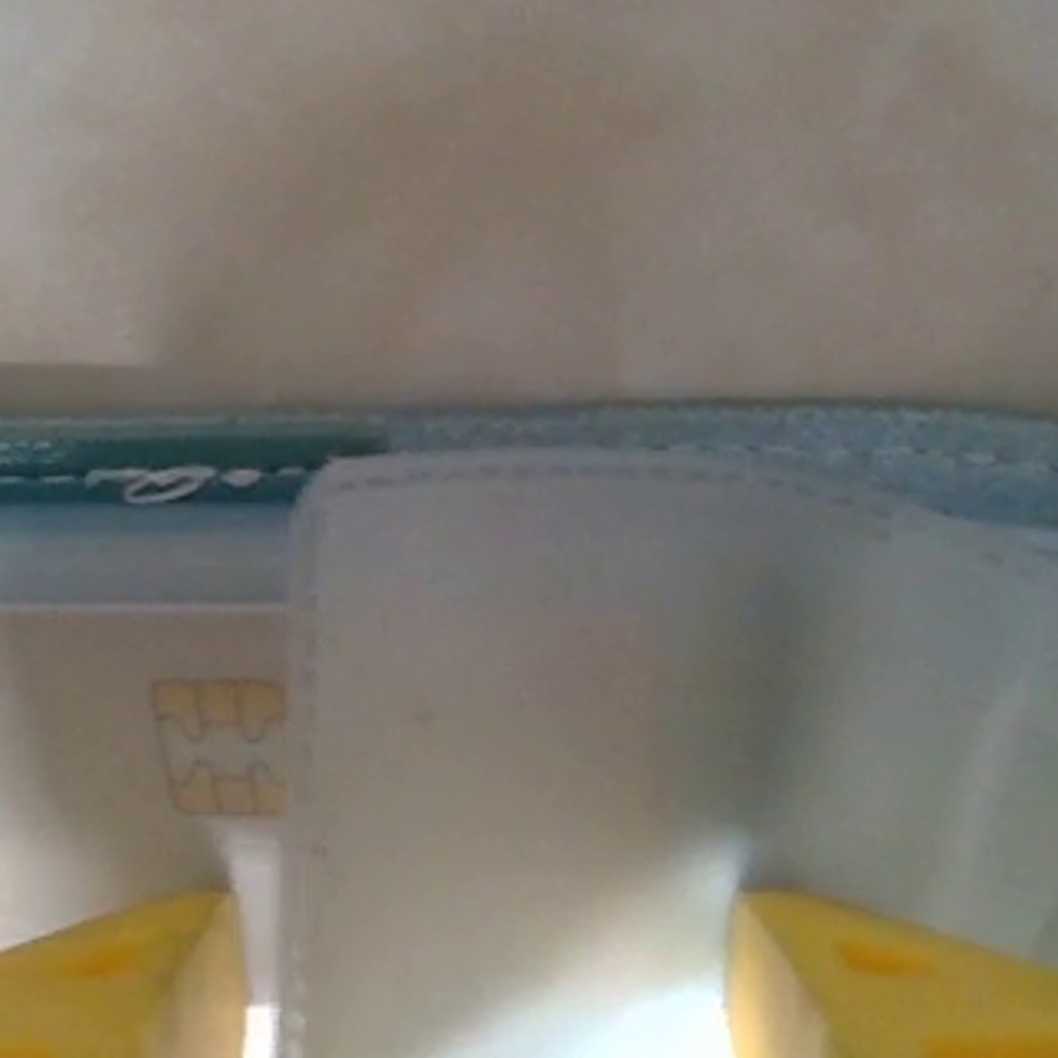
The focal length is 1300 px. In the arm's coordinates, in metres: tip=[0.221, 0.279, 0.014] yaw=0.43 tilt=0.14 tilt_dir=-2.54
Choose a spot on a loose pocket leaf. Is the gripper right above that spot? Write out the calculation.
Loose pocket leaf: at (579, 648)
Going straight down, the gripper lands at: (493, 921)
Gap right in the picture ≈ 0.005 m
Gap up in the picture ≈ 0.024 m
Picture right, in the arm's axes = (cos(yaw), sin(yaw)) = (cos(0.43), sin(0.43)) = (0.909, 0.417)
Picture up, in the arm's axes = (-sin(yaw), cos(yaw)) = (-0.417, 0.909)
Move = gap right × picture right + gap up × picture up = 0.005 × (0.909, 0.417) + 0.024 × (-0.417, 0.909) = (-0.005, 0.024) m
Goal = tip + move = (0.221, 0.279) + (-0.005, 0.024) = (0.216, 0.303) m
Distance to move = √((-0.005)² + 0.024²) = 0.025 m
Lined up (within 0.02 m)? 0.025 ≥ 0.02, so no
